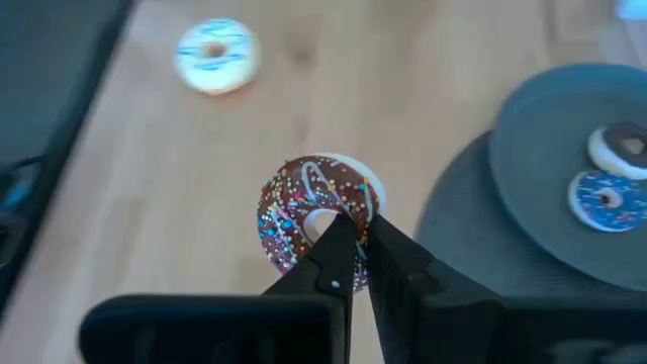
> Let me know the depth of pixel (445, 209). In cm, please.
28 centimeters
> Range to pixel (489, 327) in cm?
4 centimeters
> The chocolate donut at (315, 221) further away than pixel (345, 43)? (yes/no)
No
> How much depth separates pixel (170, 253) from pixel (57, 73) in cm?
8 centimeters
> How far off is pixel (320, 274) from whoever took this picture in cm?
7 centimeters
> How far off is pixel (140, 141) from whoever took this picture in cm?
32 centimeters
